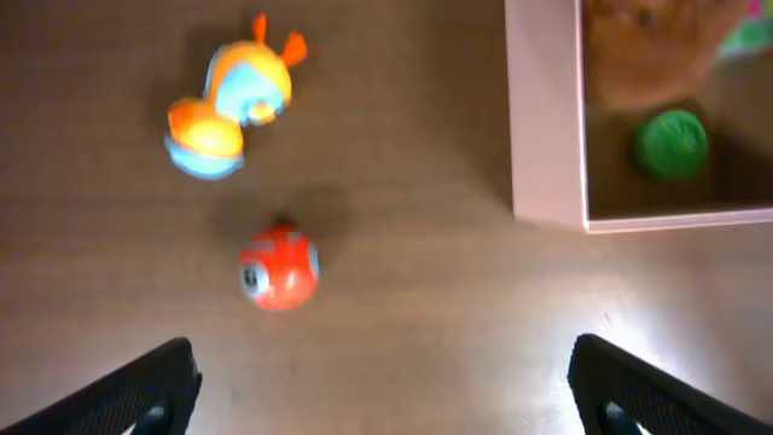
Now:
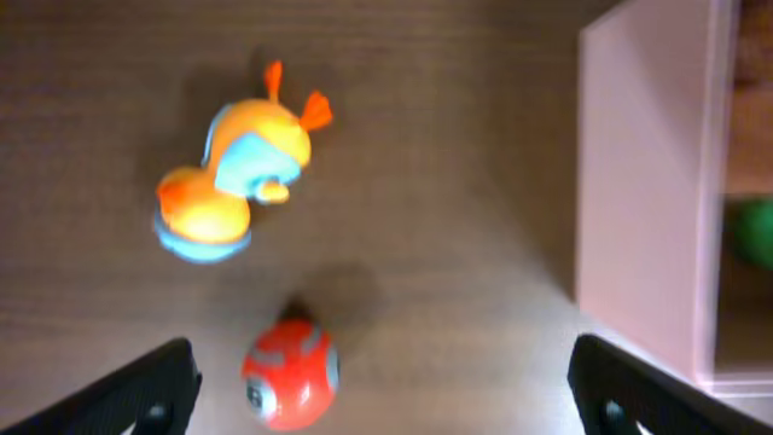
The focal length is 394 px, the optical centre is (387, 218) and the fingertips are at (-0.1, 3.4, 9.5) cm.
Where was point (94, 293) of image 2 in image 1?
[112, 215]
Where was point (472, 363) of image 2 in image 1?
[433, 265]
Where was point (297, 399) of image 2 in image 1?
[286, 282]
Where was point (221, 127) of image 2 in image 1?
[218, 62]
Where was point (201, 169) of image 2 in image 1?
[203, 98]
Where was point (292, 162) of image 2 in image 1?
[277, 88]
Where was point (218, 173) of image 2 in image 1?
[217, 99]
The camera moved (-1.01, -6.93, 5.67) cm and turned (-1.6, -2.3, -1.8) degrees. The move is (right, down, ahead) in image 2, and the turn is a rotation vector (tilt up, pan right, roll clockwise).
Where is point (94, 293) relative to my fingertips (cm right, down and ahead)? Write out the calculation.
Same point in image 1: (112, 215)
Lens distortion: small
With the camera's turn undone = (112, 215) rotated by (1.6, 2.3, 1.8) degrees = (135, 196)
Disparity in y = 196 - 293 = -97 px
Pixels from centre = 196 - 218 = -22 px
Depth = (focal length * move down - pixels from centre * move ahead) / disparity = (394 * (-6.93) - (-22) * 5.67) / (-97) = (-2730.42 - (-124.74)) / (-97) = -2605.68 / (-97) = 26.9 cm
Right of the camera ~ -20.3 cm
Down from the camera ~ 5.1 cm
Offset = (right, down, depth) - fingertips = (-20.3, 5.1, 26.9) - (-0.1, 3.4, 9.5) = (-20.2, 1.7, 17.4) cm
Between the fingers? no
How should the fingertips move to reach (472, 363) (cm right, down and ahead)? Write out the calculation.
Same point in image 1: (433, 265)
Lens distortion: small
With the camera's turn undone = (433, 265) rotated by (1.6, 2.3, 1.8) degrees = (448, 256)
Disparity in y = 256 - 363 = -107 px
Pixels from centre = 256 - 218 = 38 px
Depth = (focal length * move down - pixels from centre * move ahead) / disparity = (394 * (-6.93) - 38 * 5.67) / (-107) = (-2730.42 - 215.46) / (-107) = -2945.88 / (-107) = 27.5 cm
Right of the camera = (x - centre x) * depth / focal length = (472 - 387) * 27.5 / 394 = 5.9 cm
Down from the camera = (y - centre y) * depth / focal length = (363 - 218) * 27.5 / 394 = 10.1 cm
Offset = (right, down, depth) - fingertips = (5.9, 10.1, 27.5) - (-0.1, 3.4, 9.5) = (6.0, 6.7, 18.0) cm
Between the fingers? no
